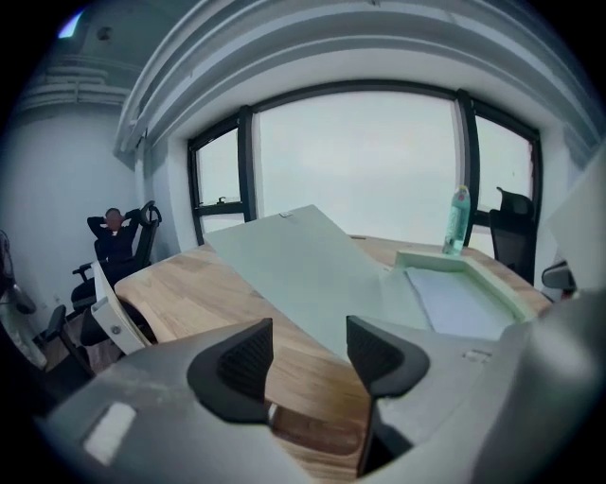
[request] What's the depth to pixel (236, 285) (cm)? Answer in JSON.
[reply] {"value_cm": 31.0}
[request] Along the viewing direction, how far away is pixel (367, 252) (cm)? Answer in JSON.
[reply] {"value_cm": 48.8}
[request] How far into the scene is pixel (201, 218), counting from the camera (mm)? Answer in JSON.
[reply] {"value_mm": 1495}
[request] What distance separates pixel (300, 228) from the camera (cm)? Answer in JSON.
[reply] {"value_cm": 24.0}
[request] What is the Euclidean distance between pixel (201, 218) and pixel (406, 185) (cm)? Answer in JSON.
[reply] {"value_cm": 206.1}
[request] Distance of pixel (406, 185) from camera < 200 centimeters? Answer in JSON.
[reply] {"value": true}
